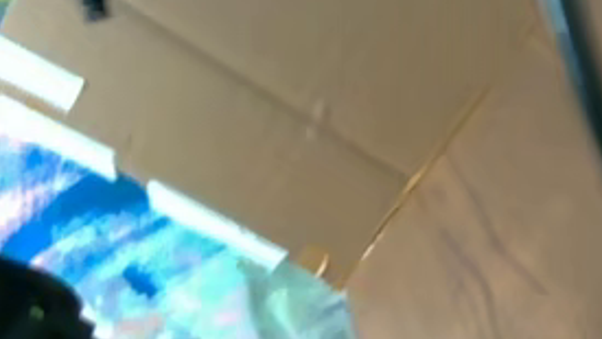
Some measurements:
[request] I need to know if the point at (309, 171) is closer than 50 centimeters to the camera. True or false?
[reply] False
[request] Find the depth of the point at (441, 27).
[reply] 99.0 centimeters
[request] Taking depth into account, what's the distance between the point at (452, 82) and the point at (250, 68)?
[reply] 28.8 centimeters
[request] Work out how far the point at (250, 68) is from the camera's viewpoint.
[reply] 100.9 centimeters
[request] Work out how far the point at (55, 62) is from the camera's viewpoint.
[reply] 100.6 centimeters
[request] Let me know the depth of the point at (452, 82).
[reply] 101.8 centimeters
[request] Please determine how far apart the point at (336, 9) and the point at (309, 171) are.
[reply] 23.8 centimeters
